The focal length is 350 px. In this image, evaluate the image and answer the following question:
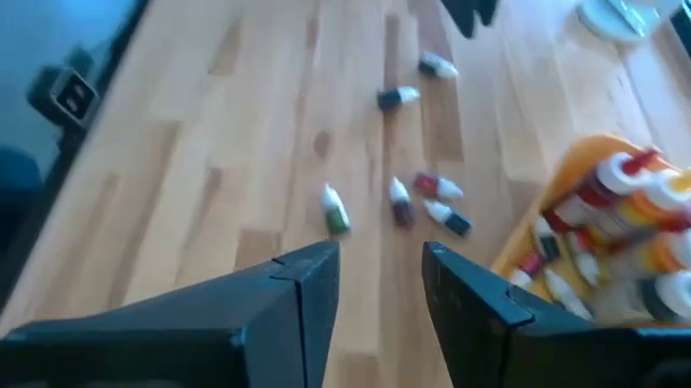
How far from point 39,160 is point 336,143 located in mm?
302

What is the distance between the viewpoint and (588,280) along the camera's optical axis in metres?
0.312

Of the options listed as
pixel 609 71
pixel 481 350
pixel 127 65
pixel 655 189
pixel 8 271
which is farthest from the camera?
pixel 609 71

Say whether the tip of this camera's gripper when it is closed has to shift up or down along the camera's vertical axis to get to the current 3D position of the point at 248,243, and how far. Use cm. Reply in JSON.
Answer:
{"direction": "down", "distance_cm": 2.6}

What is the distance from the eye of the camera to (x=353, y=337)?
0.967 ft

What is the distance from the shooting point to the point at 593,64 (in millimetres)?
451

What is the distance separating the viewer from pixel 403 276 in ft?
1.048

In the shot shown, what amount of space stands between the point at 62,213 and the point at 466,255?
38.7 cm

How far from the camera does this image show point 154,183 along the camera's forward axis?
34.7 cm

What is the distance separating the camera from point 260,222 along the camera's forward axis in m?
0.335

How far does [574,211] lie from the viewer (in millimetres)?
306

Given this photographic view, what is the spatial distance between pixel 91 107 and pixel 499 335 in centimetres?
45.1

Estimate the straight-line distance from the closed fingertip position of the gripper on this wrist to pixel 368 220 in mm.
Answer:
233

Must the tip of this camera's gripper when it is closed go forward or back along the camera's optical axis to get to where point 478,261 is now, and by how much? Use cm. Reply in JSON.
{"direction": "forward", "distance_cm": 22.0}

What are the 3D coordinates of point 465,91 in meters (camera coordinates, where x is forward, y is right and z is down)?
(0.420, 0.137, -0.126)

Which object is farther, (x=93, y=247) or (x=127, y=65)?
(x=127, y=65)

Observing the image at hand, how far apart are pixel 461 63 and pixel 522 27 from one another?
11.9 centimetres

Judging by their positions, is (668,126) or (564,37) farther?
(564,37)

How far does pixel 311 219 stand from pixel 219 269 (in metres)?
0.095

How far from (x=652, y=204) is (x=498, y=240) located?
12.1 cm

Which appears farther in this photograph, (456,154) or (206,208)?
(456,154)

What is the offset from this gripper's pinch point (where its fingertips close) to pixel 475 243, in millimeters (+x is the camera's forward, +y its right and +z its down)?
(227, 108, 27)

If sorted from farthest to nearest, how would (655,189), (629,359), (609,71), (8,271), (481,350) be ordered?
(609,71) > (8,271) > (655,189) > (481,350) > (629,359)

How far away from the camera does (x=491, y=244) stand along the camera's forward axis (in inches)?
13.26

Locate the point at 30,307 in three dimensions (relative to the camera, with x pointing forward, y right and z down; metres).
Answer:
(0.293, -0.271, 0.095)

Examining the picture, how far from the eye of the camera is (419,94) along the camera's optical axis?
0.414 meters

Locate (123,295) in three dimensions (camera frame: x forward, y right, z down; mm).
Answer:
(300, -198, 87)
